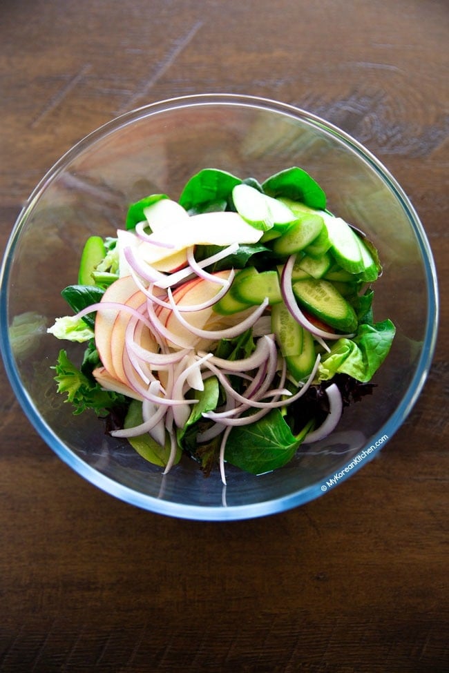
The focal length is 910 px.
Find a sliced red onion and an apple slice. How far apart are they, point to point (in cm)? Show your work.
Sliced red onion: at (258, 403), depth ~ 51.9 cm
Apple slice: at (111, 317), depth ~ 52.7 cm
Difference across the image ~ 9.8 cm
Depth difference = 52.7 - 51.9 = 0.8 cm
Total distance = sqrt(difference across the image**2 + depth difference**2) = sqrt(9.8**2 + 0.8**2) = 9.8 cm
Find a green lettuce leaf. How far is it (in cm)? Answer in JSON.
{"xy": [359, 353], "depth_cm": 52.0}
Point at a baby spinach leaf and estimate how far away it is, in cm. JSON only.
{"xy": [262, 444], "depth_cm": 51.6}
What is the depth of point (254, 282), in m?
0.511
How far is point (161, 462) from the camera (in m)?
0.540
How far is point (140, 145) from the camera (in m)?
0.571
